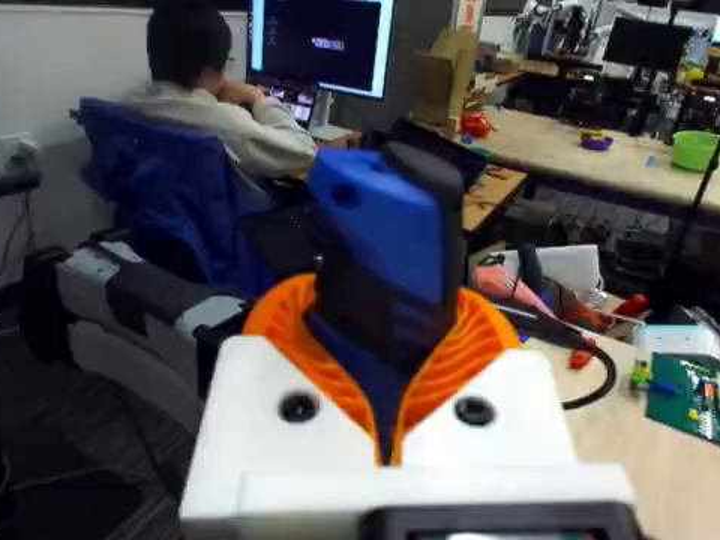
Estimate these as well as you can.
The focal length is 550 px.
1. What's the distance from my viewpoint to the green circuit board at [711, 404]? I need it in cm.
About 70 centimetres
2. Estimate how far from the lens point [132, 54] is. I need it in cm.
About 229 centimetres
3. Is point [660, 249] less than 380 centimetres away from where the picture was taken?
Yes
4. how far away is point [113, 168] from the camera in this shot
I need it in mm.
About 1491 millimetres
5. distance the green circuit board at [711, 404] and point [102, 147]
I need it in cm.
About 150 centimetres
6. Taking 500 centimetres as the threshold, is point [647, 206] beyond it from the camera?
No
